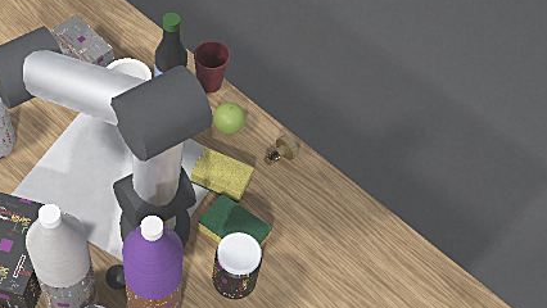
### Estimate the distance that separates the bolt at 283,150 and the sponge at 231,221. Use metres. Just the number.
0.18

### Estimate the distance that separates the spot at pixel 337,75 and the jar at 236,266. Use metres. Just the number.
1.47

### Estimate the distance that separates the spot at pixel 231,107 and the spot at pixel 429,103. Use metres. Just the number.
1.26

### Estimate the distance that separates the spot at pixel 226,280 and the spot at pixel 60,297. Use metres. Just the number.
0.27

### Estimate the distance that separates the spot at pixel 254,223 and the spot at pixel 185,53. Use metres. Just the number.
0.33

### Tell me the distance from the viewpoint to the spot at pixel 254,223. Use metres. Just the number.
1.36

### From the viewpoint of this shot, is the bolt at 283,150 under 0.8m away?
No

